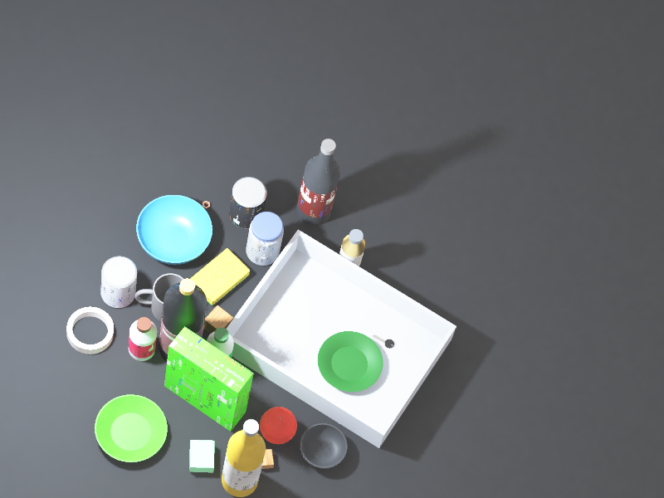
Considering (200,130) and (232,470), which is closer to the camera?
(232,470)

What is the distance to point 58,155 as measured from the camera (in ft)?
16.20

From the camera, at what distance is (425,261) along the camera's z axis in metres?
4.92

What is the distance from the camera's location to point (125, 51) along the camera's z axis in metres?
5.07

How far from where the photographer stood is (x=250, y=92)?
5.06 meters

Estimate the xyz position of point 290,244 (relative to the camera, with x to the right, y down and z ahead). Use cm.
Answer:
(-9.0, -1.0, 482.3)

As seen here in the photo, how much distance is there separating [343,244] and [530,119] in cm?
59.6

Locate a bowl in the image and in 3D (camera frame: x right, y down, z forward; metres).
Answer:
(173, 229), at (-0.343, -0.042, 4.887)

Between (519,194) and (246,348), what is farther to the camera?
(519,194)

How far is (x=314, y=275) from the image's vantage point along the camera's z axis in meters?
4.88

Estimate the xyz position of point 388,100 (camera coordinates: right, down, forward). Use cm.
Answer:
(12.7, -33.7, 509.3)

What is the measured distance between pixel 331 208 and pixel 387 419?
1.607 feet

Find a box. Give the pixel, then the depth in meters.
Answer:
[202, 456], 4.639 meters

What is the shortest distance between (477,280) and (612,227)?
13.45 inches

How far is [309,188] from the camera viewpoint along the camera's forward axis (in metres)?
4.80

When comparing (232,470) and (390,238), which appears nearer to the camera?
(232,470)

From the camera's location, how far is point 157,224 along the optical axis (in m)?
4.88

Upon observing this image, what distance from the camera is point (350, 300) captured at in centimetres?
486.1

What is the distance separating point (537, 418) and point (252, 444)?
0.69 meters
